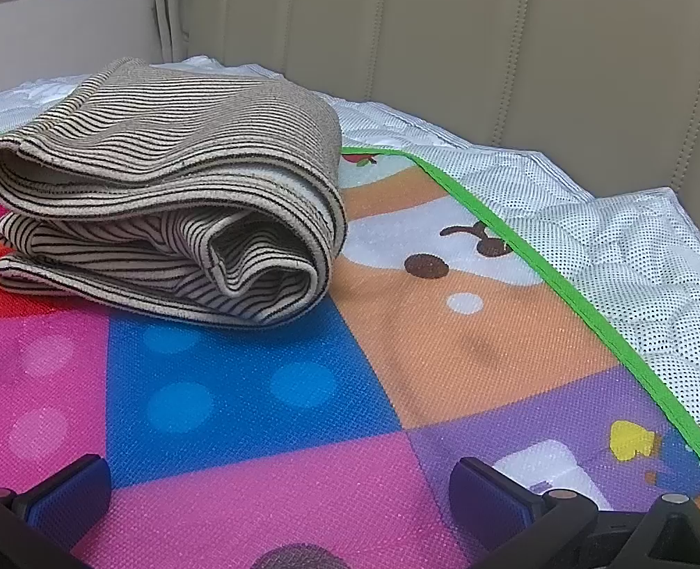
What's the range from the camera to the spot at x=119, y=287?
203 millimeters
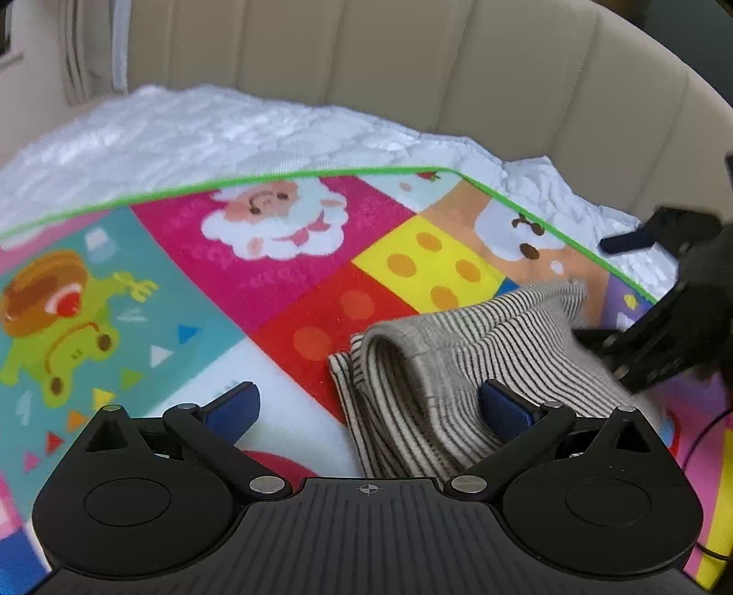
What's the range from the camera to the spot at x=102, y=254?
211 millimeters
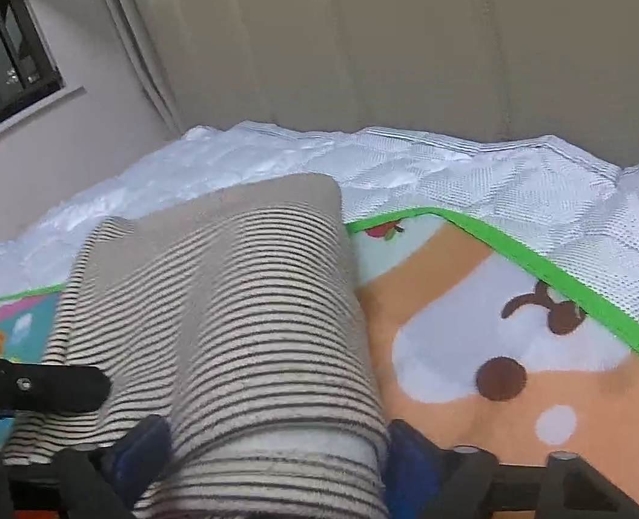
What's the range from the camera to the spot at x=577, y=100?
316 millimeters
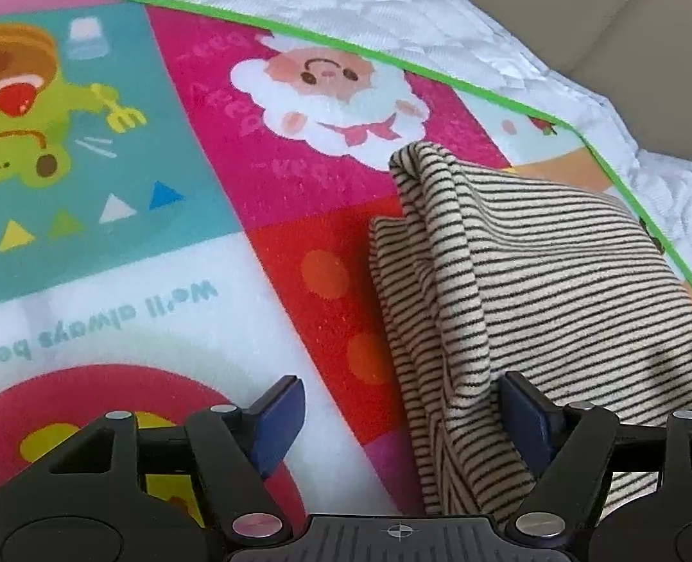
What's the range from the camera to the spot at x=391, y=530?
61 millimeters
